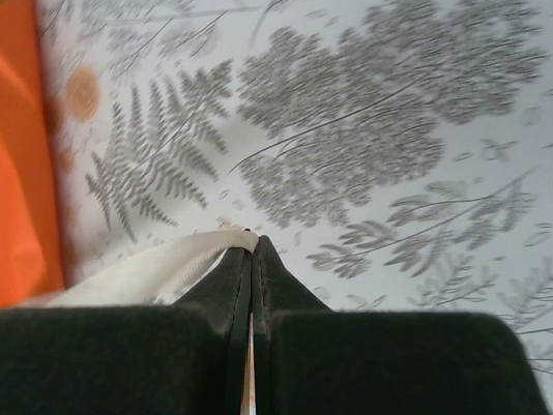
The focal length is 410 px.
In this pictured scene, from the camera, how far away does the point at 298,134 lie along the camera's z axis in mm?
217

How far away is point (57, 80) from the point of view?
12.20 inches

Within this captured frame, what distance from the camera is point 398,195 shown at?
19.6 centimetres

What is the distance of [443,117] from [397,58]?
3.5 cm

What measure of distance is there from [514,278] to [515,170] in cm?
4.6

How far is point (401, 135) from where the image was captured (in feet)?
0.629

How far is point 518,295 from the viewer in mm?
179

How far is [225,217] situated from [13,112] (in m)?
0.185

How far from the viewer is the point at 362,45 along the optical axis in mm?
194

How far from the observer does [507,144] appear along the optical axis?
0.172 meters

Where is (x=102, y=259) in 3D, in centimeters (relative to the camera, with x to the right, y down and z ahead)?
(-13.6, 4.0, 31.2)

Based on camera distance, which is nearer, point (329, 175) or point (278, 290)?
point (278, 290)

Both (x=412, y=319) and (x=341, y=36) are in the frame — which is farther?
(x=341, y=36)

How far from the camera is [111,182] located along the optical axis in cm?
29.5

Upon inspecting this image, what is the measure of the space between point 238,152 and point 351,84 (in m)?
0.076

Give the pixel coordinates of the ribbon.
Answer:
(165, 270)

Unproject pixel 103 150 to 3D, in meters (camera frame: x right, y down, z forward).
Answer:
(-0.129, -0.042, 0.295)

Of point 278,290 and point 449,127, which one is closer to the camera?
point 278,290
